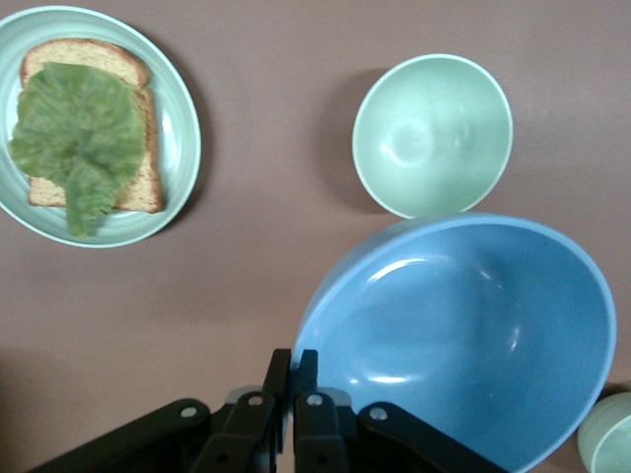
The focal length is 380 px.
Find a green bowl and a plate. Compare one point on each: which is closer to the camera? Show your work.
Green bowl: at (432, 132), depth ≈ 35.8 cm
Plate: at (27, 29), depth ≈ 31.1 cm
Comparison: 31.1 < 35.8
Closer to the camera: plate
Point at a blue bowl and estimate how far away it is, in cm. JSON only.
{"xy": [471, 320], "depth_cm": 19.6}
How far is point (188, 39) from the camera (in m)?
0.334
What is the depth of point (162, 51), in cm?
33.5
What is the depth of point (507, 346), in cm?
19.2
